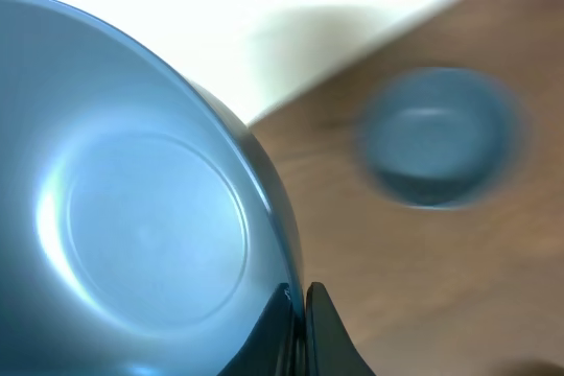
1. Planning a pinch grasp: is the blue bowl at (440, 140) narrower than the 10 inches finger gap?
Yes
